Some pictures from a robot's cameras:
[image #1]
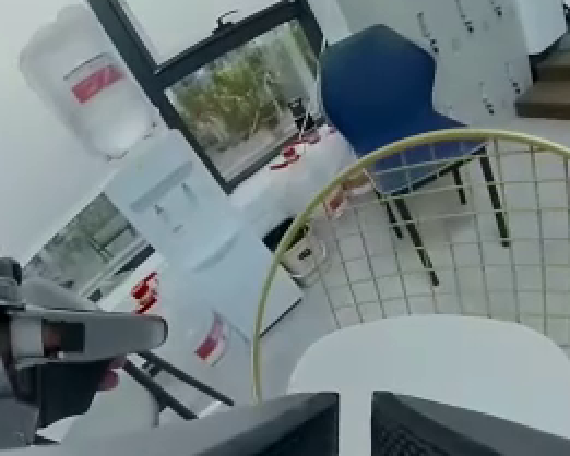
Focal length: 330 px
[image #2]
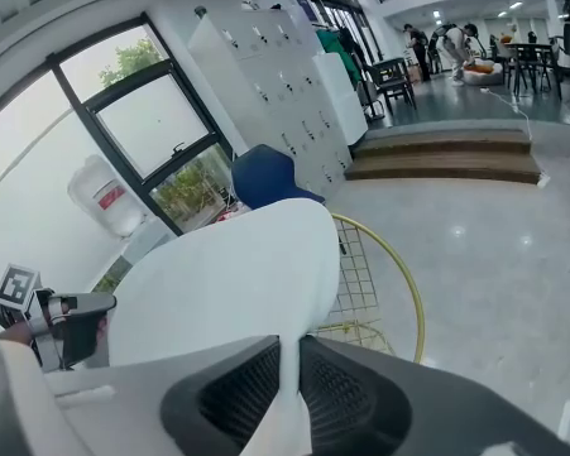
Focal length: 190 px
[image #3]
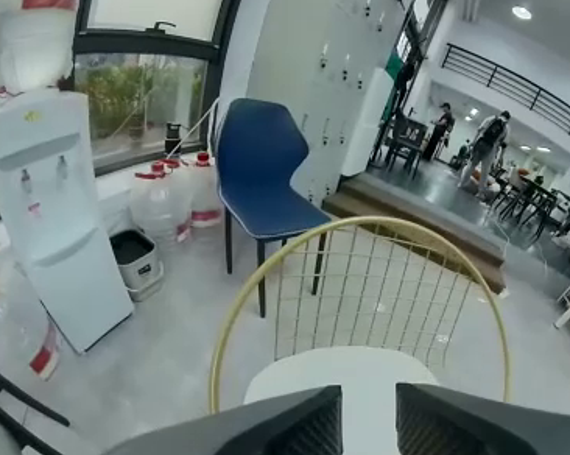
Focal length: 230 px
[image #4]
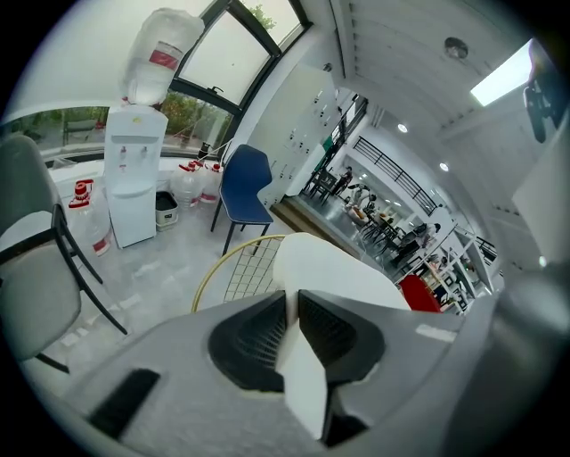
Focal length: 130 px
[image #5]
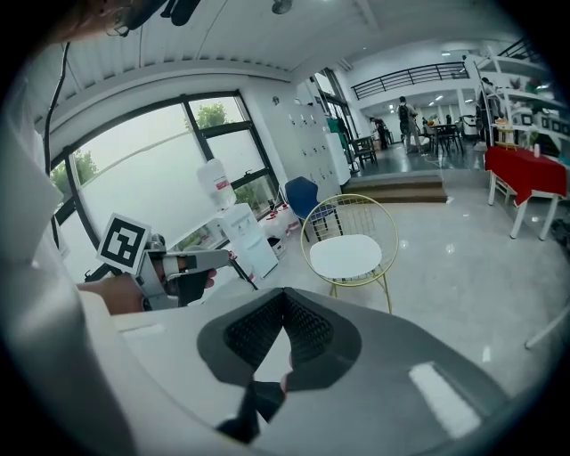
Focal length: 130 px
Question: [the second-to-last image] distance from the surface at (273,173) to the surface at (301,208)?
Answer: approximately 1053 mm

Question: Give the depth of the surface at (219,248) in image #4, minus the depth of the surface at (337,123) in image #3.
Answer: -557 mm

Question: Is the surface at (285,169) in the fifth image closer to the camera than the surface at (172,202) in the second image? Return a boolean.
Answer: false

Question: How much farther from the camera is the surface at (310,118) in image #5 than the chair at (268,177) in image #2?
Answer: 517 mm

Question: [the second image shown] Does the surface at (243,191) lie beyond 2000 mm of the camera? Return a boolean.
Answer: false

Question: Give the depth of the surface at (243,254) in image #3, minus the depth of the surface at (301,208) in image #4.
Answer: -1005 mm

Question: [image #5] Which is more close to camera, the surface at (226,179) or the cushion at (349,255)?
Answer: the cushion at (349,255)

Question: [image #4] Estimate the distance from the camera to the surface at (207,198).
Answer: approximately 1158 mm

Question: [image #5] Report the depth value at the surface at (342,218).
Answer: approximately 1943 mm

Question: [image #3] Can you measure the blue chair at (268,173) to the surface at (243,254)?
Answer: approximately 510 mm

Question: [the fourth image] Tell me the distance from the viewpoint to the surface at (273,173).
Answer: approximately 1492 mm

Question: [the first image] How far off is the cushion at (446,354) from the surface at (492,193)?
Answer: approximately 743 mm

